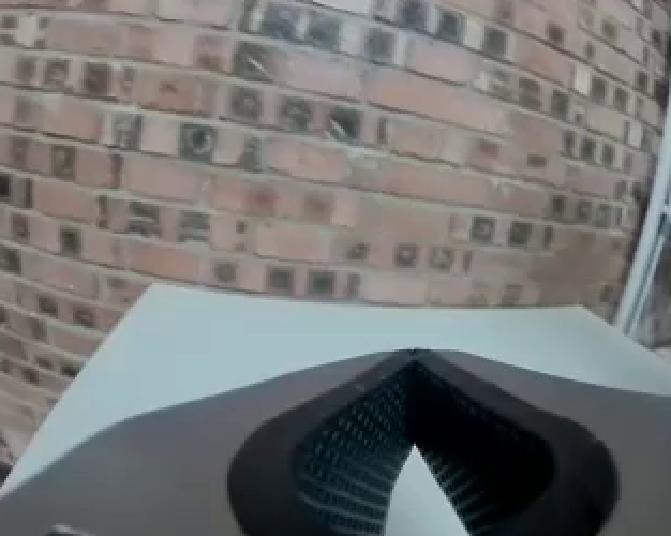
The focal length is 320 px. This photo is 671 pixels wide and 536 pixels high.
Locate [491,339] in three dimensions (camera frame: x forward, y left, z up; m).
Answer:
(0.477, -0.236, -0.122)

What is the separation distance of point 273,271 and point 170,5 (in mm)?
409

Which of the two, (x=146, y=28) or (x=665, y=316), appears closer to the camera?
(x=146, y=28)

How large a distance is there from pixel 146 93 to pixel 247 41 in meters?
0.158

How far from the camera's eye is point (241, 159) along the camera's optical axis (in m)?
0.438

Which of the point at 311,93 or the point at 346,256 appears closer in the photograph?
the point at 311,93

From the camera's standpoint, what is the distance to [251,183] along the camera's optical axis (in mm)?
452

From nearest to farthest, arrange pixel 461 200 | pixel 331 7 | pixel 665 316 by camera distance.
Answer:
pixel 331 7
pixel 461 200
pixel 665 316

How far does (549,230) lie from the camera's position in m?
0.520

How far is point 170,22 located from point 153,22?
0.026 meters

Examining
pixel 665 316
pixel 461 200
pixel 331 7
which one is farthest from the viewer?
pixel 665 316

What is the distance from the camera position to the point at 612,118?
0.437 metres

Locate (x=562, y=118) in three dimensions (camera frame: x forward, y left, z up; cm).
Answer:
(43.3, -39.6, 24.9)

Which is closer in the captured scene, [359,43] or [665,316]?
[359,43]

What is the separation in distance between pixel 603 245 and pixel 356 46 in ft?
2.103

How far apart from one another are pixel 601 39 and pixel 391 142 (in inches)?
18.89

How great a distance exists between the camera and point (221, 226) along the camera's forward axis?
1.558 ft

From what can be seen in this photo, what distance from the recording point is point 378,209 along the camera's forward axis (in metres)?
0.479

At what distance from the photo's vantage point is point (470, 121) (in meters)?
0.430

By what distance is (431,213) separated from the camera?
48.7cm

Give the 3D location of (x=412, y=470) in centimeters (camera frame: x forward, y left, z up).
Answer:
(27.3, -5.8, -18.1)

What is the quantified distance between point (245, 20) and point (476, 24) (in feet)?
1.142

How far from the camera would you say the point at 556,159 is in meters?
0.464
